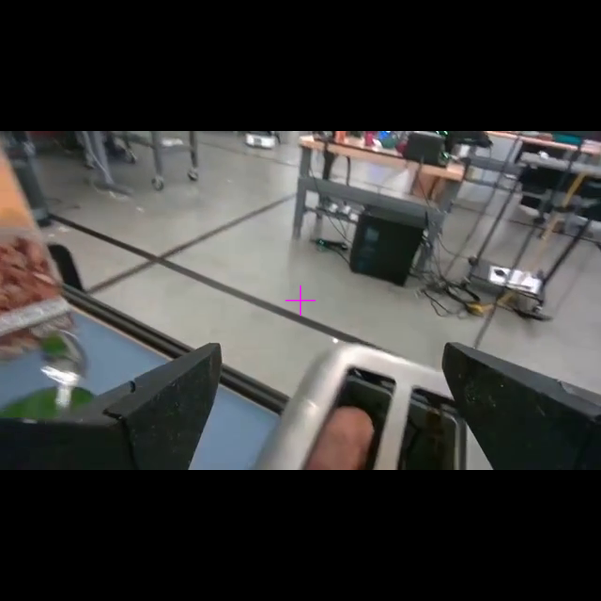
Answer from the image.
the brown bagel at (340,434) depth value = 0.17 m
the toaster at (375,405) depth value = 0.24 m
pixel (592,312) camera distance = 2.57 m
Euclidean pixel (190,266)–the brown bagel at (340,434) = 2.28 m
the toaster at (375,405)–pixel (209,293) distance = 1.91 m
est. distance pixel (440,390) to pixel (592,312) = 3.38 m
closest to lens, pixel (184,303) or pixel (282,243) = pixel (184,303)
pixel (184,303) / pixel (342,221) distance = 1.97 m
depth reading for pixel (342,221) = 3.22 m
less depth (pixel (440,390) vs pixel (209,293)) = pixel (440,390)
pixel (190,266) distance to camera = 2.25 m
